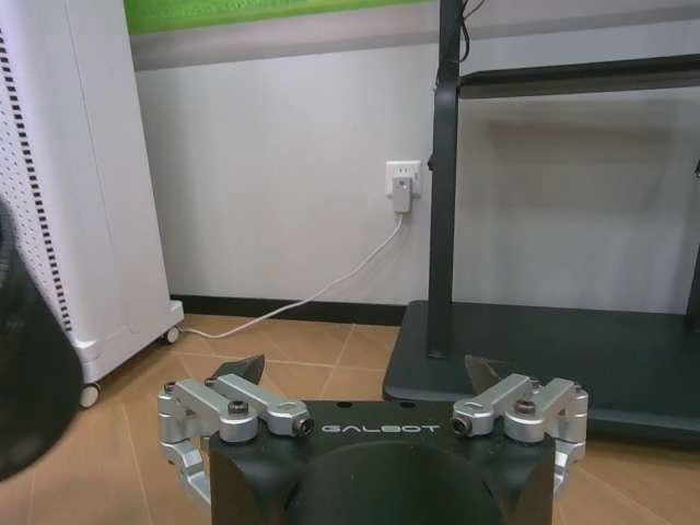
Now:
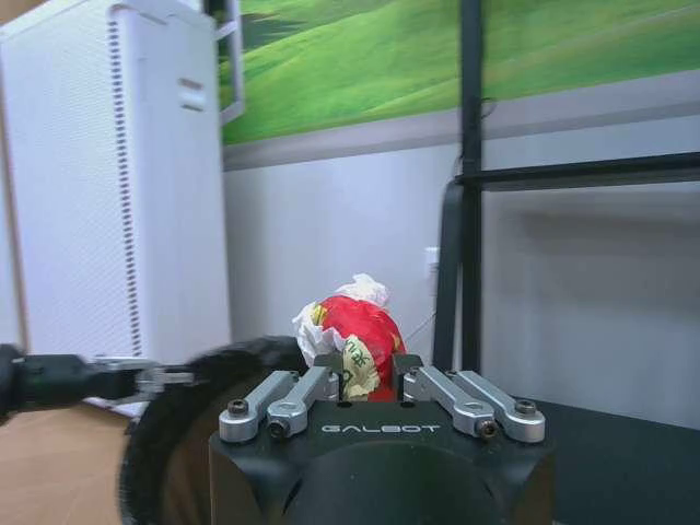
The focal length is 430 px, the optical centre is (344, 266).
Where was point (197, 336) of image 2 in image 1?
[134, 279]
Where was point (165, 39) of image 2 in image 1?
out of view
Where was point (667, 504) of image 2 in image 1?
[646, 374]
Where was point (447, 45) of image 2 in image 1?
out of view
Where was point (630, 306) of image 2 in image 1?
[583, 210]
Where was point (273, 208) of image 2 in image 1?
[198, 120]
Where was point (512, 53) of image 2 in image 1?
out of view
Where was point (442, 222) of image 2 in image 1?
[441, 130]
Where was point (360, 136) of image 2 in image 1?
[307, 31]
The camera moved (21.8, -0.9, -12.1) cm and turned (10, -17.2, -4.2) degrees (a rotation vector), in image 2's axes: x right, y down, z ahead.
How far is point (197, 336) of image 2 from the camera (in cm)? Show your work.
Same point in image 1: (134, 279)
Lens distortion: small
With the camera's turn undone = (134, 279) rotated by (-10, 17.2, 4.2) degrees = (272, 341)
Shift in x = 272 - 197 = 75 px
Pixels from centre = 272 - 344 = -72 px
Depth = (focal length * move right - pixels from centre * move ahead) / shift = (430 * 21.8 - (-72) * (-12.1)) / 75 = (9374 - 871.2) / 75 = 8502.8 / 75 = 113.4 cm
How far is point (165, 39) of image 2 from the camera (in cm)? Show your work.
Same point in image 1: out of view, so can't triangulate
Depth by eye ≈ 101.9 cm
